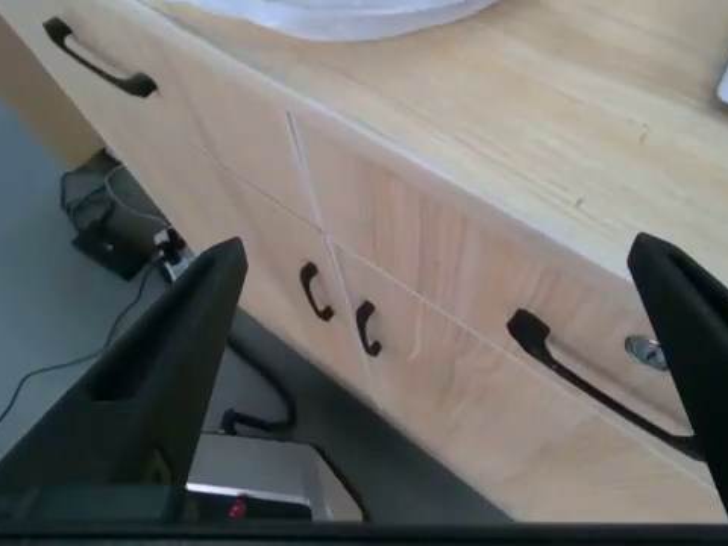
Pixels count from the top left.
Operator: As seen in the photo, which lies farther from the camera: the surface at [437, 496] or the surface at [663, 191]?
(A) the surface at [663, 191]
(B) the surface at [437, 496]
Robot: B
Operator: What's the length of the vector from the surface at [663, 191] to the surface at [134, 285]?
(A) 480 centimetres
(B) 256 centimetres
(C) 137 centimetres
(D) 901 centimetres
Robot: C
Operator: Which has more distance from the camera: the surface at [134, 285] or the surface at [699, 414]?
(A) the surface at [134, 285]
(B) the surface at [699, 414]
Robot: A
